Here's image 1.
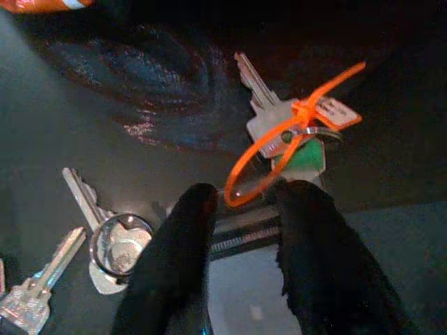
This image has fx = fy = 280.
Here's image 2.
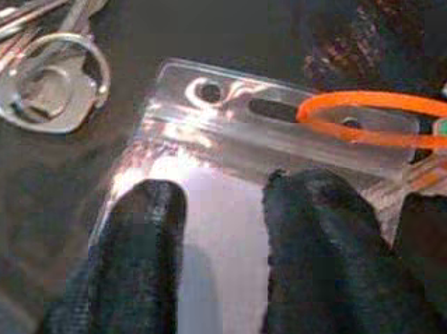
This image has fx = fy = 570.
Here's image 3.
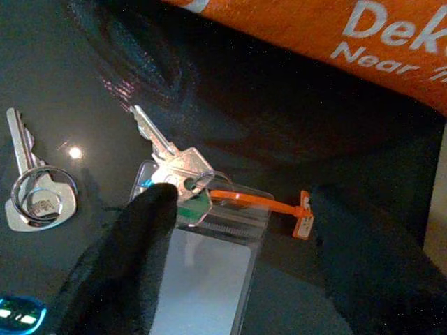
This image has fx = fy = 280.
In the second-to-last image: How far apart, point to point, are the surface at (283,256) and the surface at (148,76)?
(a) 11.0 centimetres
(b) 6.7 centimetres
(b)
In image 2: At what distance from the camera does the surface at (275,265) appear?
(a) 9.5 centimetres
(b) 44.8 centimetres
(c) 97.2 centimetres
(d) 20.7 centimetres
(a)
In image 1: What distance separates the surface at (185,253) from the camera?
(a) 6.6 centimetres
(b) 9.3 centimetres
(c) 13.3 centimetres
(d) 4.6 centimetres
(a)
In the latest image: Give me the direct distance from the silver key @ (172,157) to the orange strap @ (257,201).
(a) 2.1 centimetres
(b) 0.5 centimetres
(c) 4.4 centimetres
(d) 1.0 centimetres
(c)
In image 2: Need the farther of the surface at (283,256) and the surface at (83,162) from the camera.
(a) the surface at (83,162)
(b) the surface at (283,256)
(a)
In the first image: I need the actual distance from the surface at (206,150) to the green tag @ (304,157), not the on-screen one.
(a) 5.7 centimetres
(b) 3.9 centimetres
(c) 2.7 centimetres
(b)
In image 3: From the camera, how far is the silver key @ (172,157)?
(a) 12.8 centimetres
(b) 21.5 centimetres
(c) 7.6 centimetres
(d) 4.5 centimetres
(a)
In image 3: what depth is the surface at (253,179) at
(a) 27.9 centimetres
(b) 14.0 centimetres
(b)
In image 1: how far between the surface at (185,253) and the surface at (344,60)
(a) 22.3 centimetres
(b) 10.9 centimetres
(b)
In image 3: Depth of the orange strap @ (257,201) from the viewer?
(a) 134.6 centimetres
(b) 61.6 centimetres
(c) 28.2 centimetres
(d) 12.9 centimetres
(d)
